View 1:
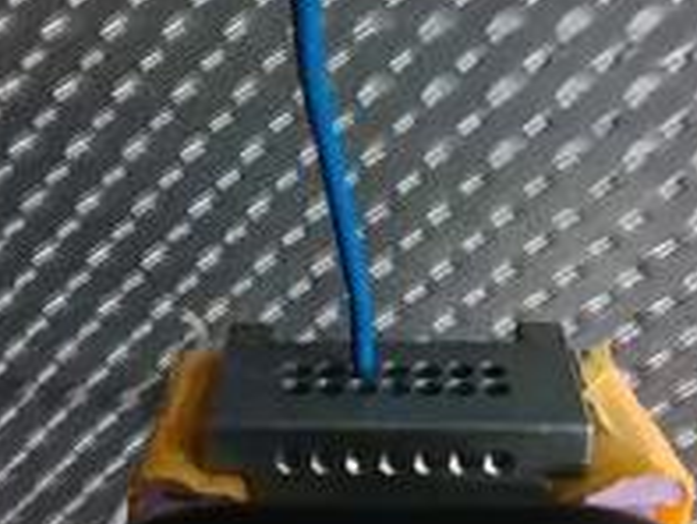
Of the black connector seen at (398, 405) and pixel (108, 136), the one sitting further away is pixel (108, 136).
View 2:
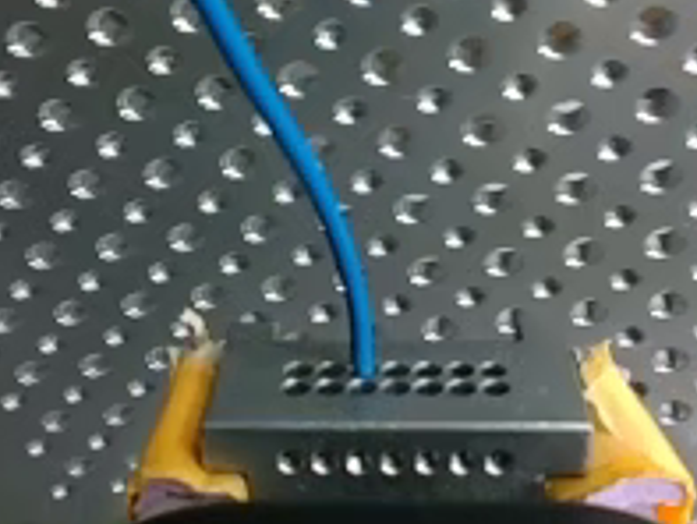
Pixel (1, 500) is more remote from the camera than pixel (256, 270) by 0.07 m.
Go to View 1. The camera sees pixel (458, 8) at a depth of 0.31 m.
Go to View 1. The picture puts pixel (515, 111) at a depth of 0.32 m.
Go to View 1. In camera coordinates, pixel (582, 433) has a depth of 0.11 m.
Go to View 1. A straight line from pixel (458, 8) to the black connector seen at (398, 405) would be 0.22 m long.
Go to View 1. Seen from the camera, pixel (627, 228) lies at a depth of 0.33 m.
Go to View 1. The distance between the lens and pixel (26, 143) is 0.36 m.
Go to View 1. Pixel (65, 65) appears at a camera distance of 0.34 m.
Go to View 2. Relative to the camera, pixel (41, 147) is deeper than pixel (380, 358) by 0.15 m.
